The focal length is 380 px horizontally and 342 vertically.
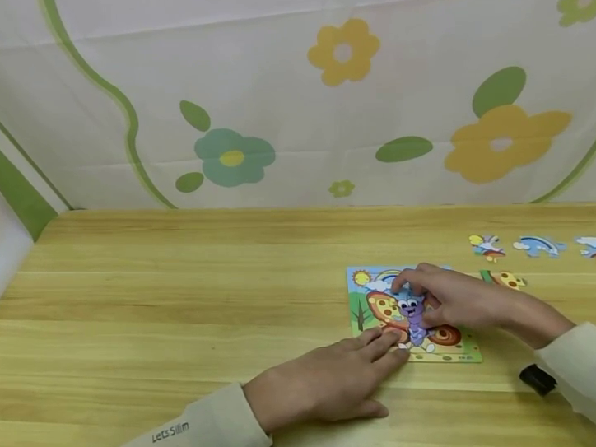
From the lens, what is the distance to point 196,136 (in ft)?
1.774

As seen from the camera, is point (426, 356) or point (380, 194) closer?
point (426, 356)

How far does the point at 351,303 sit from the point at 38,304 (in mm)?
455

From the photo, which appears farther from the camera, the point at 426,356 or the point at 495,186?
the point at 495,186

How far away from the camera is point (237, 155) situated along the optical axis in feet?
1.891

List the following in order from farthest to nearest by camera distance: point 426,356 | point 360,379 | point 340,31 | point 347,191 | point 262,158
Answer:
point 347,191 > point 262,158 > point 426,356 > point 340,31 > point 360,379

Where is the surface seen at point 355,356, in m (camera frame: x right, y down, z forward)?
(0.060, 0.155, 0.406)

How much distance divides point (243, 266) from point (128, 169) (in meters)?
0.257

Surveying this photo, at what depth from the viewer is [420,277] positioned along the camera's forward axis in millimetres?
478

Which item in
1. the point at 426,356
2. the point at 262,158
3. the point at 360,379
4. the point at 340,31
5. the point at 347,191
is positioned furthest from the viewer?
the point at 347,191

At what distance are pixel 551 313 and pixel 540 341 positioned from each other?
0.032m

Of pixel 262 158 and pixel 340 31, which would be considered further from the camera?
pixel 262 158

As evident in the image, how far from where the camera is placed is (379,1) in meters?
0.400

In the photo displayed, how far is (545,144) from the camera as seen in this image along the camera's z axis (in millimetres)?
556

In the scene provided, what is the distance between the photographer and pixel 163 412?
17.06 inches

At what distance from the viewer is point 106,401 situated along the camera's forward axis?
1.438 feet

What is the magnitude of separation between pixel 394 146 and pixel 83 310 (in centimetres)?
51.8

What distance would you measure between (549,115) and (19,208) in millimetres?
819

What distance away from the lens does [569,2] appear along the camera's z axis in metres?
0.404

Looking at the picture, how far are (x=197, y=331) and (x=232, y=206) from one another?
0.843ft

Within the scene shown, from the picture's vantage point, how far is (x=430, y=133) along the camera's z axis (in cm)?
53.9

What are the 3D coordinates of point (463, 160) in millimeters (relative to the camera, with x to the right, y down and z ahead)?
(241, -102, 579)

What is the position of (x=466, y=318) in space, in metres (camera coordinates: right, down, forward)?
(0.181, 0.114, 0.424)
